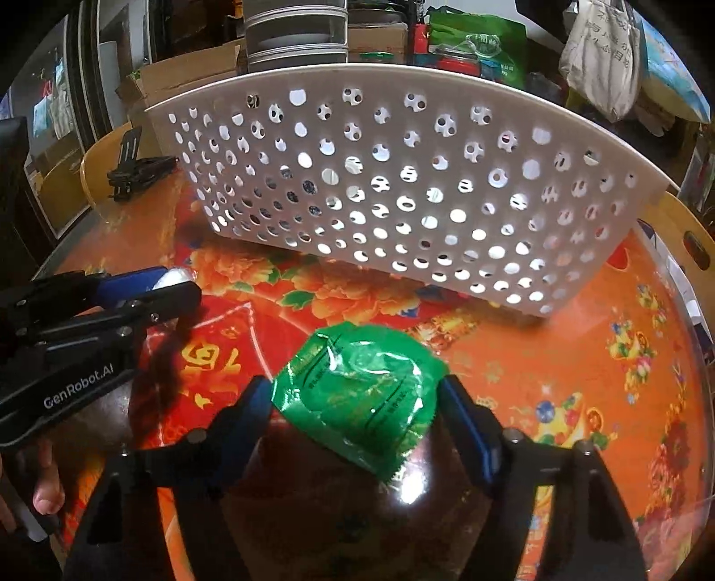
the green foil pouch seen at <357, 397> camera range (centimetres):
10.9
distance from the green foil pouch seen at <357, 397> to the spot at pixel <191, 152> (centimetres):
16.4
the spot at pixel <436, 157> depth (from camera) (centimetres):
8.8
